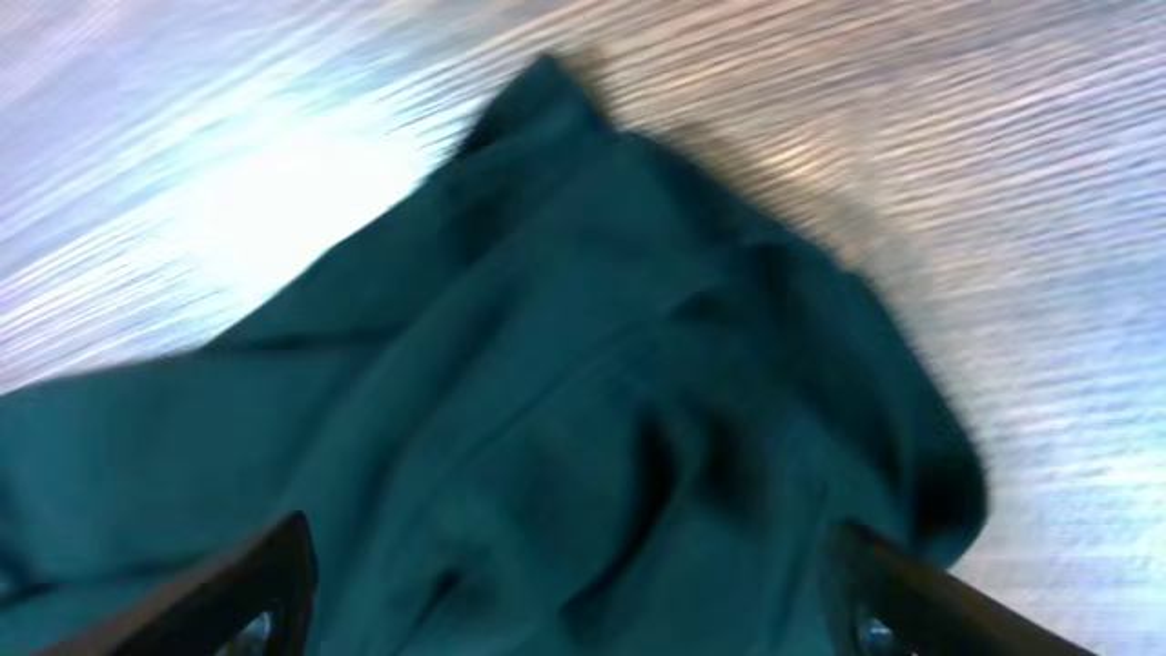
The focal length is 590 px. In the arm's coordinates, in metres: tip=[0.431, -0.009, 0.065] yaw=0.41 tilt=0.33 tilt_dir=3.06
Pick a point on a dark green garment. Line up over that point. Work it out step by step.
Dark green garment: at (572, 394)
Where the gripper would land: (648, 398)
Gap right in the image: about -0.020 m
Gap up in the image: about -0.002 m
Image right, in the arm's axes = (cos(yaw), sin(yaw)) = (cos(0.41), sin(0.41)) = (0.917, 0.399)
Image up, in the arm's axes = (-sin(yaw), cos(yaw)) = (-0.399, 0.917)
Move = gap right * image right + gap up * image up = -0.020 * (0.917, 0.399) + (-0.002) * (-0.399, 0.917) = (-0.018, -0.010) m
New position = tip + move = (0.431, -0.009) + (-0.018, -0.010) = (0.413, -0.019) m
Length of the move = sqrt((-0.018)^2 + (-0.010)^2) = 0.021 m
Lined up before moving (within 0.02 m)? 0.021 >= 0.02, so no
